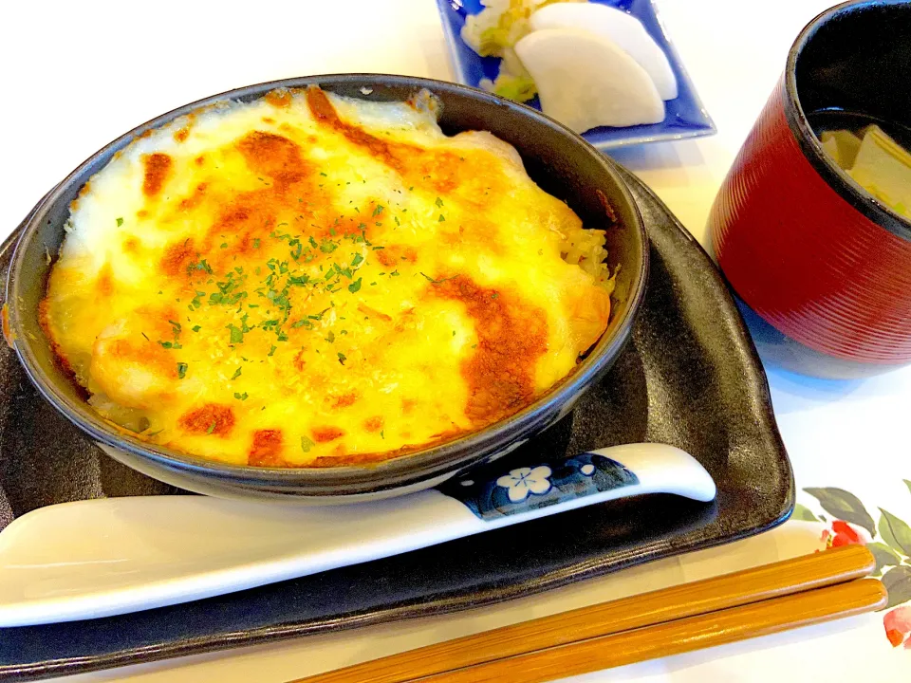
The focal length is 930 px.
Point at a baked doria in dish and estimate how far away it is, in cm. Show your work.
Pixel: (321, 281)
Endpoints: (50, 286), (610, 281)
Span in the image = √((610 − 50)² + (286 − 281)²) = 560 px
Actual span ≈ 16.1 cm
Depth = focal length × actual span / span in the image = 930 × 16.1 / 560 = 26.7 cm
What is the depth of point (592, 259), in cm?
27.9
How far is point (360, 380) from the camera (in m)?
0.251
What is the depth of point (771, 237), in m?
0.278
